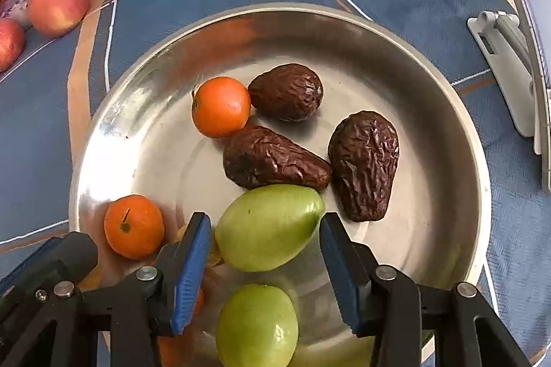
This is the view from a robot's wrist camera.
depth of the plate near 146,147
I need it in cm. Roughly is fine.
Its depth is about 18 cm.
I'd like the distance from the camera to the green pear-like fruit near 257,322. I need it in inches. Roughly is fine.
It's 4 in away.
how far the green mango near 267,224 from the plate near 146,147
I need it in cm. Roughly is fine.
~10 cm
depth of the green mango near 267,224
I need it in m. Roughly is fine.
It's roughly 0.12 m from the lens.
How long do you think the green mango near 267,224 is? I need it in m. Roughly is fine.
Roughly 0.05 m at its longest.
